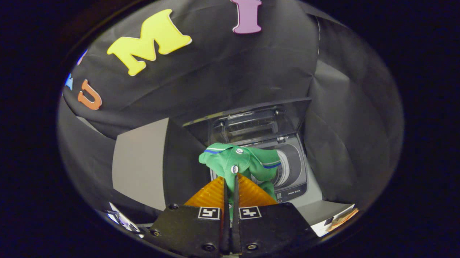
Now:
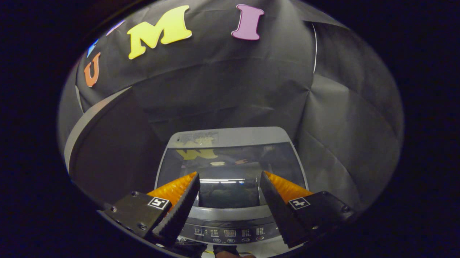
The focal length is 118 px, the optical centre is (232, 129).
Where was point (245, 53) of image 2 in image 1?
[250, 45]
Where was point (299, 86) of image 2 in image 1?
[303, 72]
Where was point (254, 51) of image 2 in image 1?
[257, 42]
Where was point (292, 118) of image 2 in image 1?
[299, 97]
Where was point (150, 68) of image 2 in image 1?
[158, 76]
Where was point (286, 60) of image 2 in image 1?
[289, 49]
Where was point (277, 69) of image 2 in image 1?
[282, 57]
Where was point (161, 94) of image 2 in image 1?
[178, 95]
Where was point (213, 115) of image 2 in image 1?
[229, 99]
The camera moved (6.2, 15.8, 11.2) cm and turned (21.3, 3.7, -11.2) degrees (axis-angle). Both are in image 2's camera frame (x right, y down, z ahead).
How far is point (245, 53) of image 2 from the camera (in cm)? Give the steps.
Same point in image 1: (250, 45)
Lens distortion: too large to triangulate
Depth ≈ 43.7 cm
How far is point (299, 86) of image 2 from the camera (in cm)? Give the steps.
Same point in image 1: (303, 72)
Lens distortion: too large to triangulate
Depth ≈ 46.8 cm
